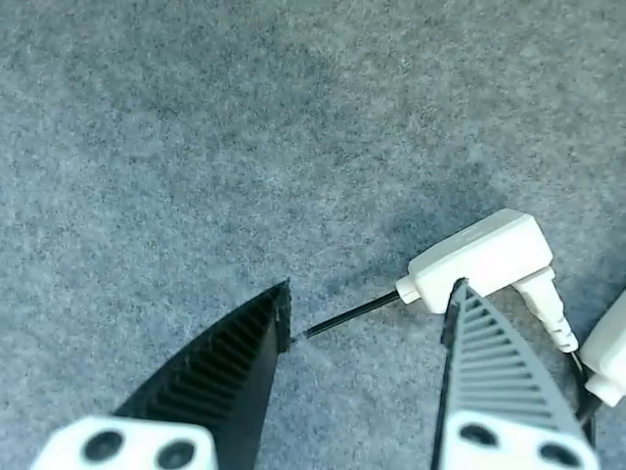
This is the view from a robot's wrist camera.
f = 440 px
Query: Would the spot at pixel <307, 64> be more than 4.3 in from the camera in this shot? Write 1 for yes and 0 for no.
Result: 1
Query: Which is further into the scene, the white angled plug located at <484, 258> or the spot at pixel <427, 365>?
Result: That's the spot at pixel <427, 365>.
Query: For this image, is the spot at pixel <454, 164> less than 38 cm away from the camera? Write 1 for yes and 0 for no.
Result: 1
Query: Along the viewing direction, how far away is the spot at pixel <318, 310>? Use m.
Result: It's about 0.206 m away.
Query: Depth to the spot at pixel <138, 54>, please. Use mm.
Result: Roughly 221 mm.
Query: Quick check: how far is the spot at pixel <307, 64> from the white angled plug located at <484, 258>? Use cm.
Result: Straight line: 12.0 cm.
